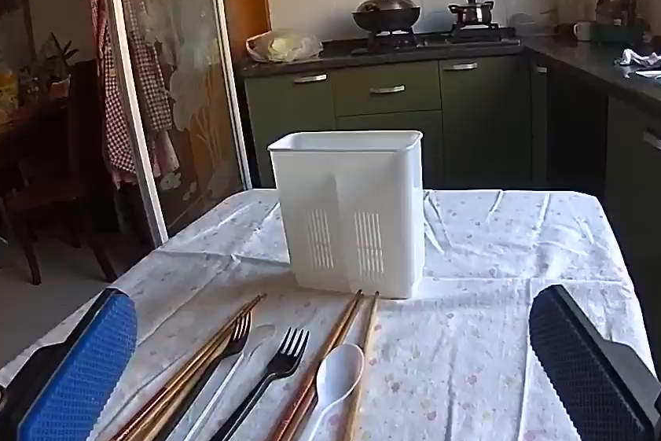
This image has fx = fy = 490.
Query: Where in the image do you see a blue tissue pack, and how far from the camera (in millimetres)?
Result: I can't find the blue tissue pack in this picture.
Query: I'm curious how wide the white slotted utensil holder is.
Result: Approximately 142 mm.
Query: Point to the small cloth-covered table.
Result: x=489, y=430
Query: Locate a wok and estimate the distance from the camera (millimetres).
Result: x=387, y=13, 2132 mm
Query: Find a white spoon and give the pixel.
Result: x=316, y=418
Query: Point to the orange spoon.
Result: I can't answer that: there isn't an orange spoon in the photo.
